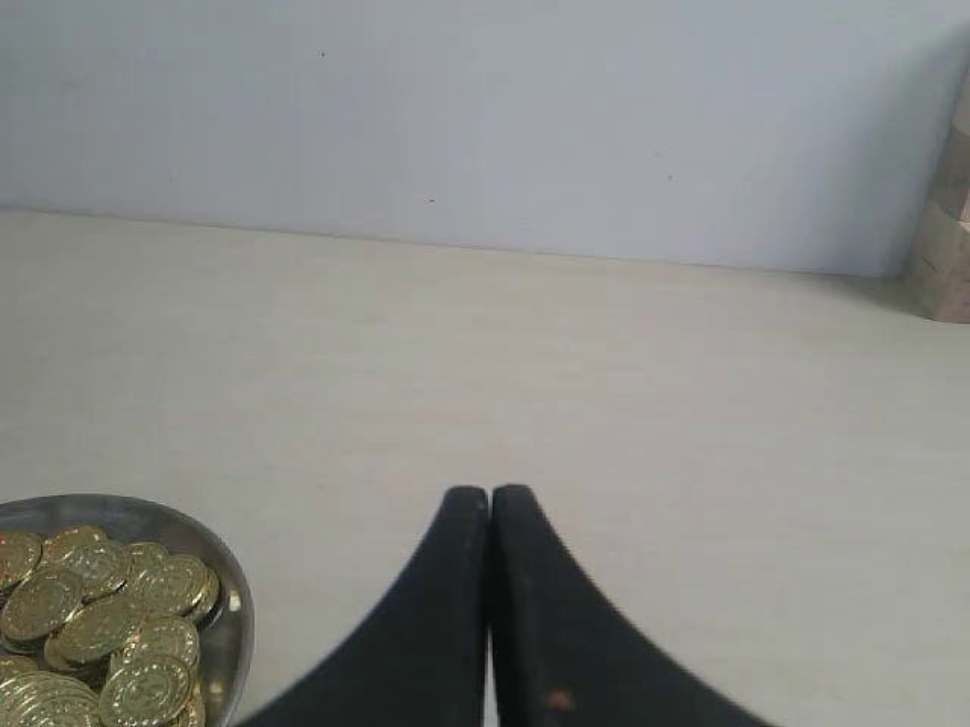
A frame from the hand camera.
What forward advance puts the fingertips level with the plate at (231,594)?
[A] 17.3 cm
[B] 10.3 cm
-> A
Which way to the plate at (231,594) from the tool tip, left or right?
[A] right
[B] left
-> B
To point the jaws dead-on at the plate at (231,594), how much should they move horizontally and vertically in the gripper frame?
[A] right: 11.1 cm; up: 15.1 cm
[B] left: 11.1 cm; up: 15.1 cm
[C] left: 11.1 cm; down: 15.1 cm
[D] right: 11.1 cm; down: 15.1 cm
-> C
